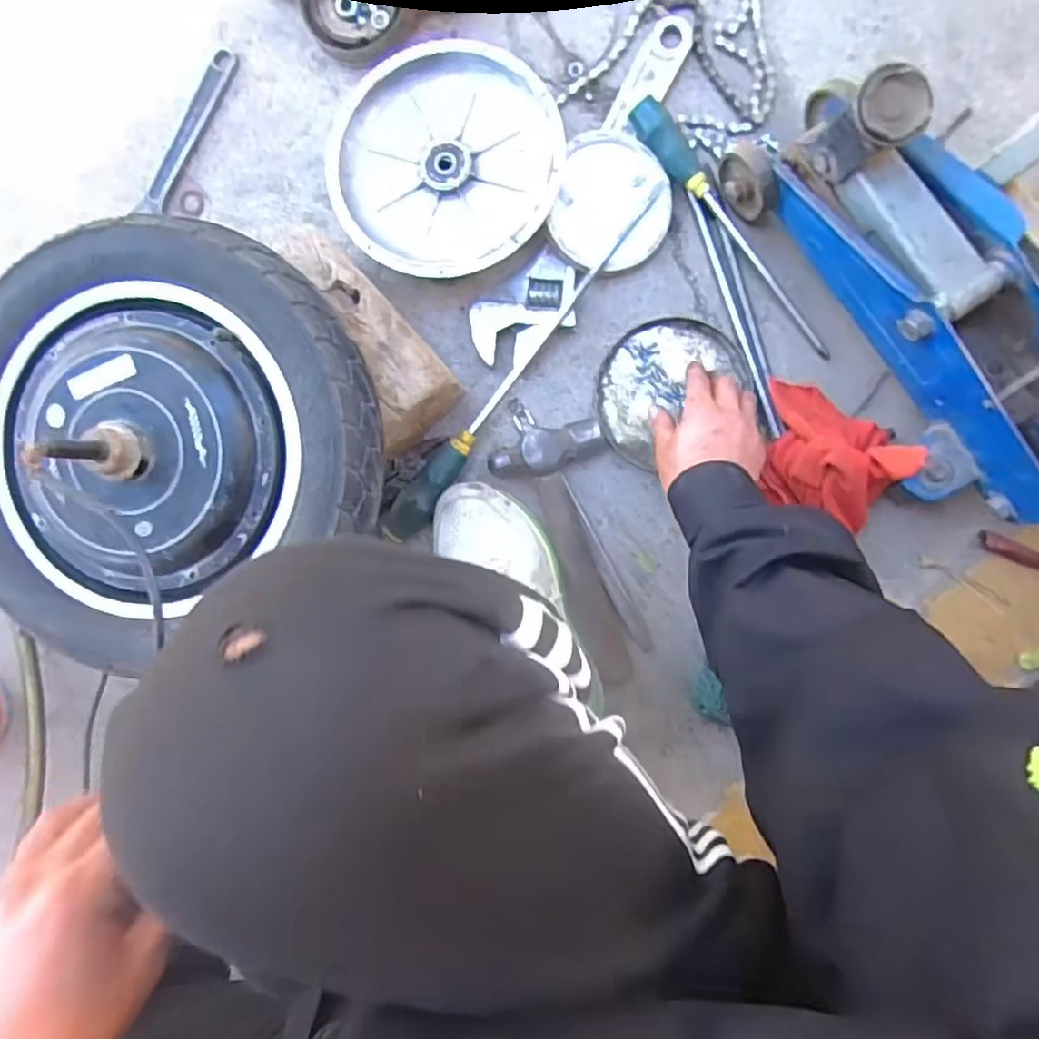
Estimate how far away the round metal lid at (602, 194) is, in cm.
60.5
